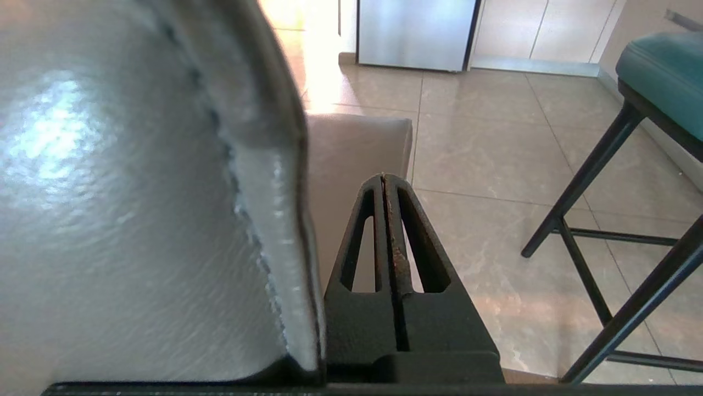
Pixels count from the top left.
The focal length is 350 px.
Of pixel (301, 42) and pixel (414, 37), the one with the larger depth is pixel (301, 42).
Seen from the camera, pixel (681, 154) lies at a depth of 1.4 m.
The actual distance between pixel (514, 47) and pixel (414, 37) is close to 0.6 m.
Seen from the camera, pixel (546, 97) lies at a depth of 1.9 m.
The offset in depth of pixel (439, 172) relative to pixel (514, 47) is -0.7 m.
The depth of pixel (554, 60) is 2.0 m.
